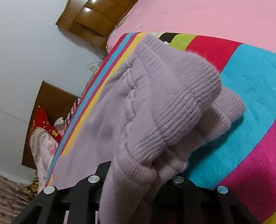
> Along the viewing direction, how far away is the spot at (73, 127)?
roughly 461 millimetres
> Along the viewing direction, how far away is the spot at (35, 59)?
roughly 1216 millimetres
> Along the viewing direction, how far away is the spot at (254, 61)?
roughly 100 millimetres
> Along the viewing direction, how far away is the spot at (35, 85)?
roughly 1347 millimetres
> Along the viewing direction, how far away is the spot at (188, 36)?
roughly 193 millimetres
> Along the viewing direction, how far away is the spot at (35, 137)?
roughly 1263 millimetres
